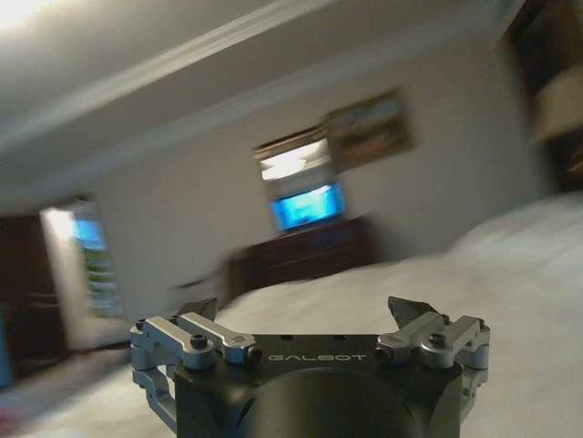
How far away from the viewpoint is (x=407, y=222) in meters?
3.466

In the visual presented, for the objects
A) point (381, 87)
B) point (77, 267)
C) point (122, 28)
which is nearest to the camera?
point (122, 28)

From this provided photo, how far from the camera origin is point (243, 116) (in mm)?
3894

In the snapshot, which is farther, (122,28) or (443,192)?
(443,192)

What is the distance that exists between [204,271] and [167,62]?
2.183m

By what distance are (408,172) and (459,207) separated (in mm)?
575

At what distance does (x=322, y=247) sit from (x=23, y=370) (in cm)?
379.4

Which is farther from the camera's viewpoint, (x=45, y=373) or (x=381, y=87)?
(x=45, y=373)

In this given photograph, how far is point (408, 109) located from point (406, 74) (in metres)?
0.347

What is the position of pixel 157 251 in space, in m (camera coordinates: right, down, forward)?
(-1.539, 0.344, 4.218)

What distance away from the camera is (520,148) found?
3.190 metres

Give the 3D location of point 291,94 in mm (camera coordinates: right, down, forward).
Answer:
(48, -1343, 3749)

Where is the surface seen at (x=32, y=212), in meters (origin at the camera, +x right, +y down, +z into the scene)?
(-3.354, -0.134, 4.659)

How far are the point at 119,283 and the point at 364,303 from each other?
4139mm

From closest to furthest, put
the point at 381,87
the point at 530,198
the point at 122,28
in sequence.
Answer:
the point at 122,28 < the point at 530,198 < the point at 381,87

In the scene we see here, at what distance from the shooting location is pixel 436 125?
133.01 inches

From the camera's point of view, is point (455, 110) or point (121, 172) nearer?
point (455, 110)

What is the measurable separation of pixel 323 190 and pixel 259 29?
1586 millimetres

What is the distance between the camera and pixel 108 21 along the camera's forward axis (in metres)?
2.414

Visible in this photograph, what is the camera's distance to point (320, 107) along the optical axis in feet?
12.046

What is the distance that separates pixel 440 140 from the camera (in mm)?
3373

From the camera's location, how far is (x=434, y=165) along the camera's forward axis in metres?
3.389

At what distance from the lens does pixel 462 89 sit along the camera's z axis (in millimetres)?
3315
